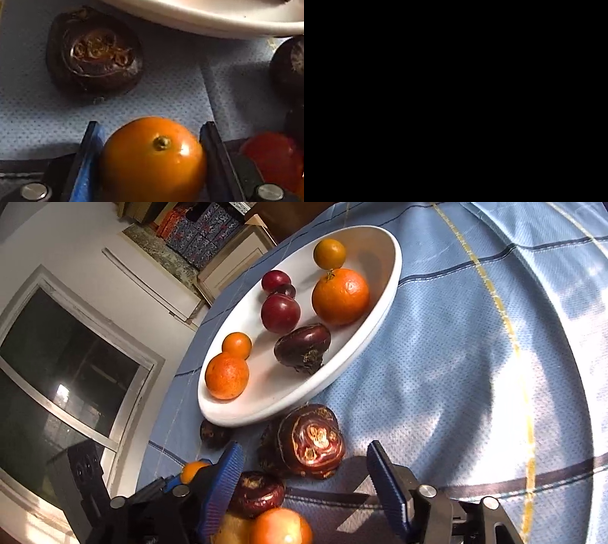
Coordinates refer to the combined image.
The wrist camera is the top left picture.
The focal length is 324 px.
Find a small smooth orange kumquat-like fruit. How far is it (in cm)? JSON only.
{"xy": [153, 168], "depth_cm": 9.2}
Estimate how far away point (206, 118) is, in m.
0.145
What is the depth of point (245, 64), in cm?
17.1
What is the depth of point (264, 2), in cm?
19.5
